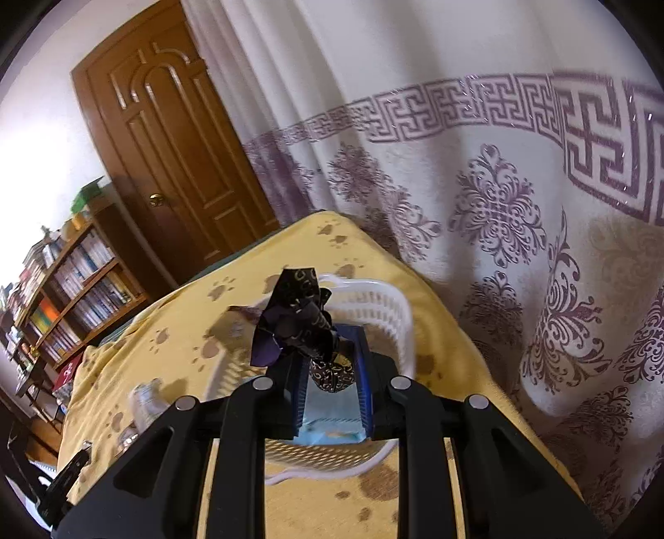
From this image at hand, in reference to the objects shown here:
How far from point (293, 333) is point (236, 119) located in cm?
105.7

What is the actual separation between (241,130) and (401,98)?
3.020 ft

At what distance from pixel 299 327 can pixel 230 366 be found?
0.160 m

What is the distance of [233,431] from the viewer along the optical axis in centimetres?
5.5

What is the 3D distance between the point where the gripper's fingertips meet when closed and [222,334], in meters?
0.101

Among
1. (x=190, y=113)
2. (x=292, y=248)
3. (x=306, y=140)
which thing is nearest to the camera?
(x=292, y=248)

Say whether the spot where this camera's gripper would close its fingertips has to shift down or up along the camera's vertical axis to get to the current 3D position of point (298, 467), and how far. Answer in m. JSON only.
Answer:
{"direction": "down", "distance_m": 0.084}

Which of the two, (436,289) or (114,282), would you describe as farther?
(114,282)

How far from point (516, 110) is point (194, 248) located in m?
1.512

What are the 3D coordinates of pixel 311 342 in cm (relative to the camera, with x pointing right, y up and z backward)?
(-0.7, -2.8, -9.7)

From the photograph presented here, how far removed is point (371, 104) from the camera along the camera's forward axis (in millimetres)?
200

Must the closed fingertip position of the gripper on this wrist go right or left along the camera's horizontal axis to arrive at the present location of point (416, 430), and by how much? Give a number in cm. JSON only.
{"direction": "right", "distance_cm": 2.3}

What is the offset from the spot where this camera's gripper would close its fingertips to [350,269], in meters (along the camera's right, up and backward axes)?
(0.028, 0.039, -0.232)

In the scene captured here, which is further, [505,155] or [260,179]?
[260,179]

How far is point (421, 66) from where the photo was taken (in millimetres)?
157

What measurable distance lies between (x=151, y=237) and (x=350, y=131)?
1.316 m

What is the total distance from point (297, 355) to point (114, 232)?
4.719 feet

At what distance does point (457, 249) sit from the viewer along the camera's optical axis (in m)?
0.267

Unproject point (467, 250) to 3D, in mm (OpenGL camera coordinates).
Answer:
(166, 25, -275)

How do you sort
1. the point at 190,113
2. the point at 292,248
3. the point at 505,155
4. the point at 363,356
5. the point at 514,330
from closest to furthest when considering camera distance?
the point at 363,356 < the point at 505,155 < the point at 514,330 < the point at 292,248 < the point at 190,113

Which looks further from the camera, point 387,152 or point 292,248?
point 292,248

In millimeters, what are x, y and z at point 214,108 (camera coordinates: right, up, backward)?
(-582, 826, -999)

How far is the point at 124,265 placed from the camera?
3.258 ft

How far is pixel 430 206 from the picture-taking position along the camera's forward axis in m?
0.235

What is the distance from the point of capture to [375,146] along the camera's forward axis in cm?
24.1

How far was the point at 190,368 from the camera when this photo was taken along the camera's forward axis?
1.045 feet

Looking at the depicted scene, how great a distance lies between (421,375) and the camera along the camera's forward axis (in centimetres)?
20.1
